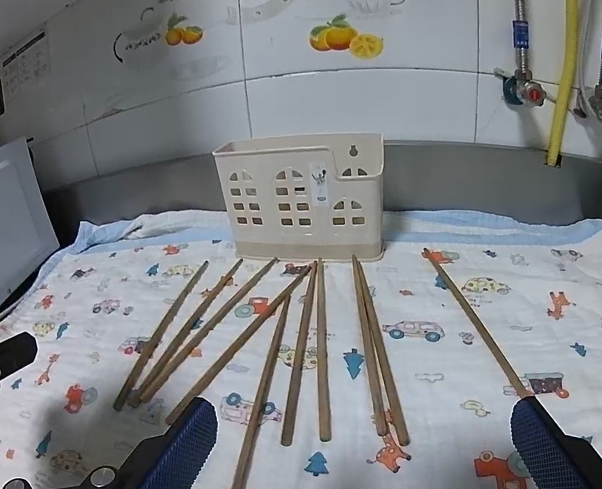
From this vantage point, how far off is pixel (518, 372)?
I'd say 9.7 inches.
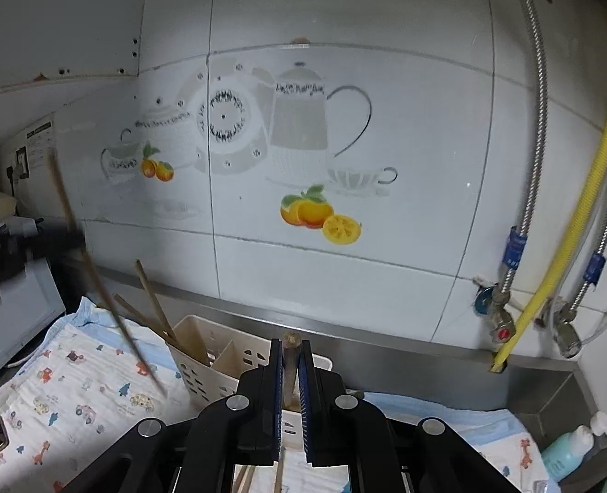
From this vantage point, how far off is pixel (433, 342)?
I'd say 14.4 inches.
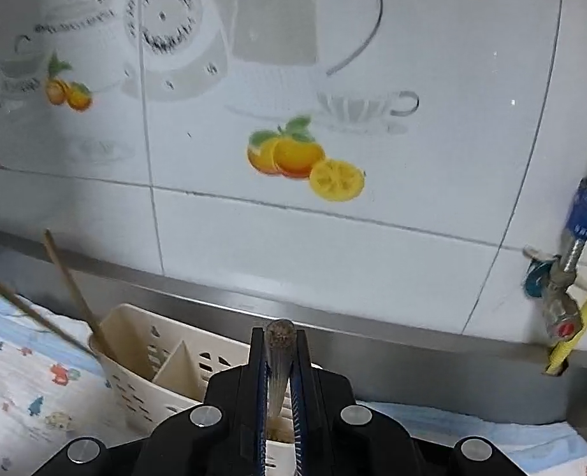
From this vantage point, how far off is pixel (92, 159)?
I'd say 14.3 inches.
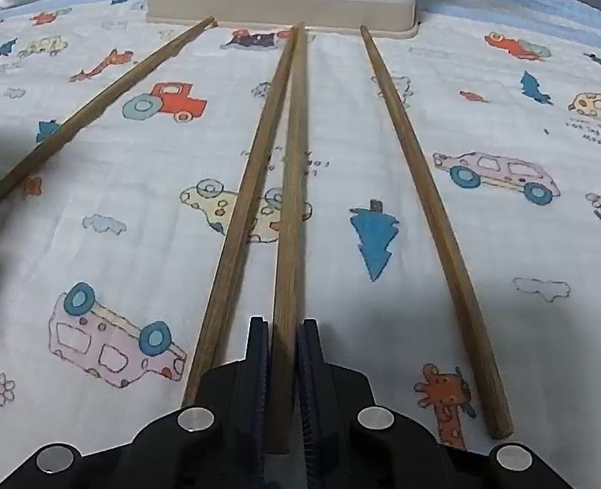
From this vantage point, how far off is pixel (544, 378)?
I'd say 4.8 inches.
